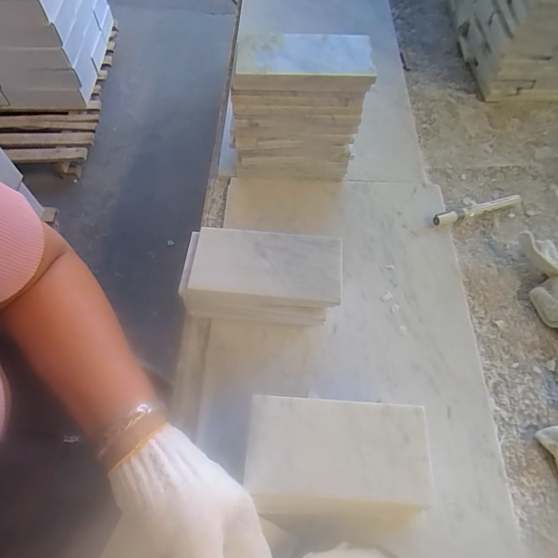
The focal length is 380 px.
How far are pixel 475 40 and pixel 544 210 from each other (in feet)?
1.211

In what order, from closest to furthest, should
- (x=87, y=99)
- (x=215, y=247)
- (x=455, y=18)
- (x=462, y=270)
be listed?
1. (x=215, y=247)
2. (x=462, y=270)
3. (x=455, y=18)
4. (x=87, y=99)

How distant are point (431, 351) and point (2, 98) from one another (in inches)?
63.16

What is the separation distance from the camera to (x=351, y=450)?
0.315 metres

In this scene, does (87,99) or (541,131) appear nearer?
(541,131)

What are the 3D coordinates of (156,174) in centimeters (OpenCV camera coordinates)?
(-46.6, -39.8, 142.9)

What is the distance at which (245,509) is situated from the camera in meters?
0.255

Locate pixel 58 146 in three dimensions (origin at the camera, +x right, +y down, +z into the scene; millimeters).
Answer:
(-776, -467, 1322)

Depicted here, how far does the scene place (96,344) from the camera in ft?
0.964

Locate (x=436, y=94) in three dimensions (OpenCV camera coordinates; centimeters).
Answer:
(27.1, -31.8, 64.7)

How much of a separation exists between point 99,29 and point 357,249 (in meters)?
1.385

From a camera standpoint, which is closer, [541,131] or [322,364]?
[322,364]

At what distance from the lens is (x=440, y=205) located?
0.521 m

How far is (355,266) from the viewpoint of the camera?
468 millimetres

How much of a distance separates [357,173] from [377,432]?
356mm

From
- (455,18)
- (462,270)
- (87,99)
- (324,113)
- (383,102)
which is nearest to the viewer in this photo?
(324,113)

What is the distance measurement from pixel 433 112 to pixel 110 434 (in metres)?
0.647

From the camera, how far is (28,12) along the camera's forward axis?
1.080 m

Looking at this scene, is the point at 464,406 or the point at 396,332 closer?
the point at 464,406

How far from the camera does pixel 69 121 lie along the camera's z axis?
132.8 cm

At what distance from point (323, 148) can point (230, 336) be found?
0.856 ft

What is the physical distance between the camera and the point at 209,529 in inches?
9.12

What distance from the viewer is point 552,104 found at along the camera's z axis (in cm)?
64.2
